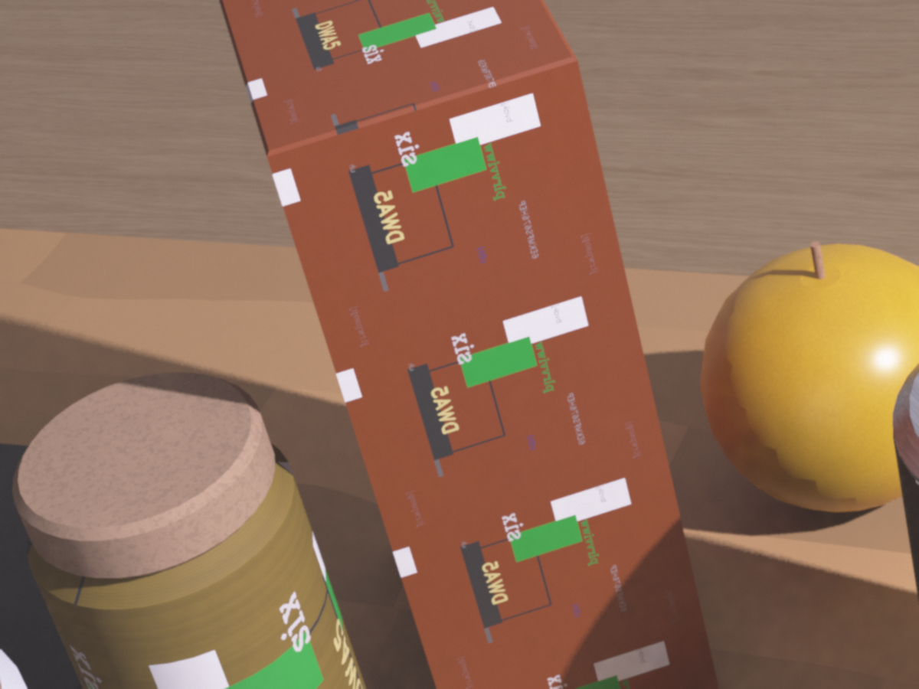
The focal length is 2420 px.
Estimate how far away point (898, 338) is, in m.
0.609
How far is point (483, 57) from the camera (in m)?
0.507
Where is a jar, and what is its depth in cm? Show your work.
Position in the image: (178, 543)
Opposite edges: (45, 603), (305, 514)
Size in the image = √((305 − 45)² + (603 − 514)²) = 275 px
Real size ≈ 6.2 cm
Depth = focal length × real size ÷ size in the image = 2420 × 6.2 ÷ 275 = 54.6 cm
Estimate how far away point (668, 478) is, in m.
0.563
